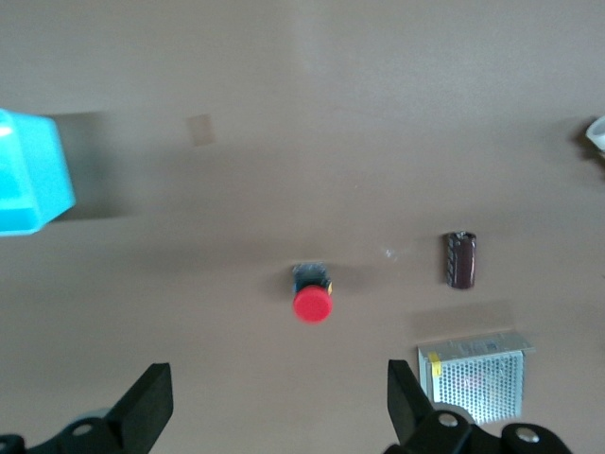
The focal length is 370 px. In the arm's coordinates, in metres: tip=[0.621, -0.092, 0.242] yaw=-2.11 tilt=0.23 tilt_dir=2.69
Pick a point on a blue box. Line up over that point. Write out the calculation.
Blue box: pixel (36, 191)
Spot straight below the gripper: (291, 215)
Error right in the image ≈ -0.235 m
Error up in the image ≈ 0.044 m
Image right, in the arm's axes = (cos(yaw), sin(yaw)) = (cos(-2.11), sin(-2.11)) = (-0.513, -0.858)
Image up, in the arm's axes = (-sin(yaw), cos(yaw)) = (0.858, -0.513)
Move = error right × image right + error up × image up = -0.235 × (-0.513, -0.858) + 0.044 × (0.858, -0.513) = (0.158, 0.179) m
Target = tip + move = (0.621, -0.092) + (0.158, 0.179) = (0.779, 0.087) m
Length of the move = √(0.158² + 0.179²) = 0.239 m
Lined up before moving (within 0.02 m)? 0.239 ≥ 0.02, so no
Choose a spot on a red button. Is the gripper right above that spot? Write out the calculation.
Red button: pixel (312, 302)
Spot straight below the gripper: (291, 215)
Error right in the image ≈ 0.020 m
Error up in the image ≈ -0.074 m
Image right, in the arm's axes = (cos(yaw), sin(yaw)) = (cos(-2.11), sin(-2.11)) = (-0.513, -0.858)
Image up, in the arm's axes = (-sin(yaw), cos(yaw)) = (0.858, -0.513)
Move = error right × image right + error up × image up = 0.020 × (-0.513, -0.858) + (-0.074) × (0.858, -0.513) = (-0.074, 0.021) m
Target = tip + move = (0.621, -0.092) + (-0.074, 0.021) = (0.547, -0.071) m
Length of the move = √((-0.074)² + 0.021²) = 0.077 m
Lined up (within 0.02 m)? 0.077 ≥ 0.02, so no
